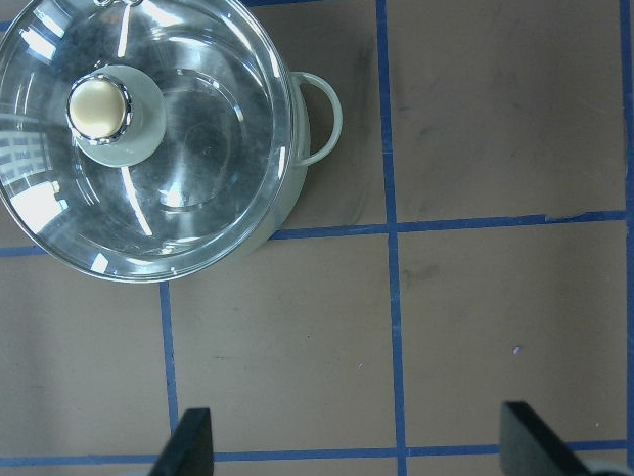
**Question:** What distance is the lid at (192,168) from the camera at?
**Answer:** 43.3 centimeters

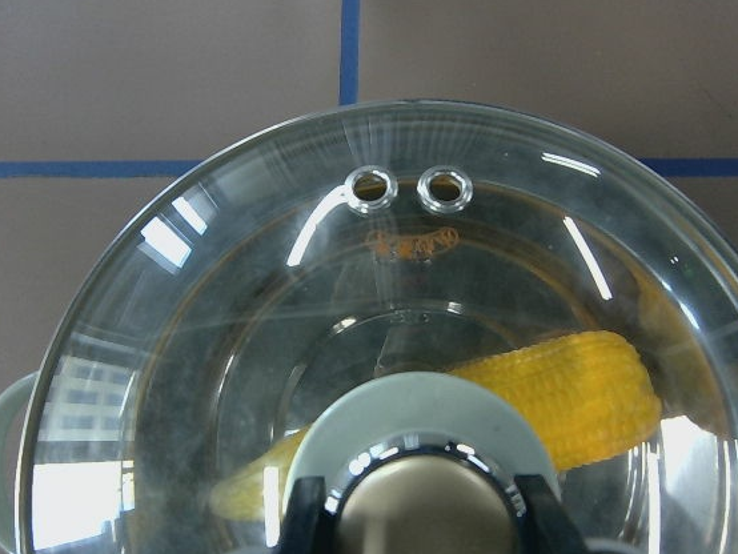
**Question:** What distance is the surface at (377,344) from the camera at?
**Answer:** 27.1 centimeters

